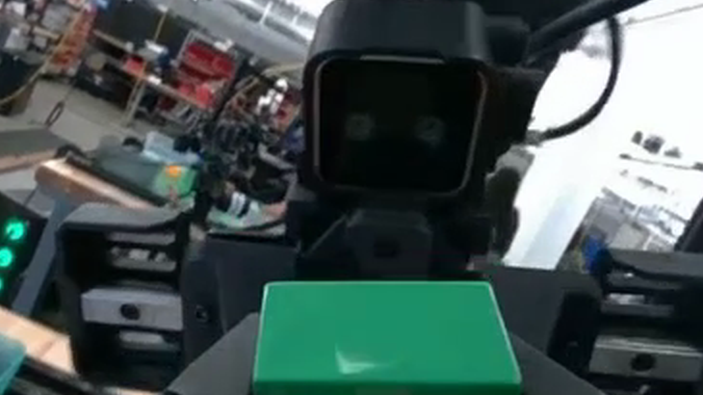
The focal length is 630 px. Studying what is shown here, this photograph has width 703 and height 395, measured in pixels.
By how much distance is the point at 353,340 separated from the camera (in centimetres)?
7.7

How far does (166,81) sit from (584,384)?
5.879 metres

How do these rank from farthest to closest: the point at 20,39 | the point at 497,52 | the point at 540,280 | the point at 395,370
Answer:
the point at 20,39, the point at 497,52, the point at 540,280, the point at 395,370

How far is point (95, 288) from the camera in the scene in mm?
176

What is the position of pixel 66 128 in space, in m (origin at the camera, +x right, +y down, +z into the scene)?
(-2.652, -0.644, 5.668)

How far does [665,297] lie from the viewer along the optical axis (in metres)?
0.172

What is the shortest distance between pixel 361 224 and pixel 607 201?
5.284 m

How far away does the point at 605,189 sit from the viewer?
5061 millimetres

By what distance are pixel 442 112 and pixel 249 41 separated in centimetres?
550.1

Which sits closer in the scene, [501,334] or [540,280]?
[501,334]

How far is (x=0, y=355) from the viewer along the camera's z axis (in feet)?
1.911

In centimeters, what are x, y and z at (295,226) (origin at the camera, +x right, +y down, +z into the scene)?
(-1.6, 0.8, 17.6)

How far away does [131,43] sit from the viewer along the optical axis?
5.562 metres

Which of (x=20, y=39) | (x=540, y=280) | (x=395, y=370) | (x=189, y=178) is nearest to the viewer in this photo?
(x=395, y=370)

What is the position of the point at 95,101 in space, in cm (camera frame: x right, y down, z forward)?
(-238.9, -89.4, 571.7)

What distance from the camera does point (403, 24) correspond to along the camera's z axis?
0.167 meters

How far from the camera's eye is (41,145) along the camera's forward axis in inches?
198.77

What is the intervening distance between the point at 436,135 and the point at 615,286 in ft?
0.201

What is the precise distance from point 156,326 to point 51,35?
6099 mm

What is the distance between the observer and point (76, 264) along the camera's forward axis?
0.172 metres

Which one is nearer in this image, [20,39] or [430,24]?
[430,24]

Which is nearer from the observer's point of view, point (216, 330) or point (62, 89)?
point (216, 330)

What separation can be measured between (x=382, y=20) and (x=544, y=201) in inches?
208.33
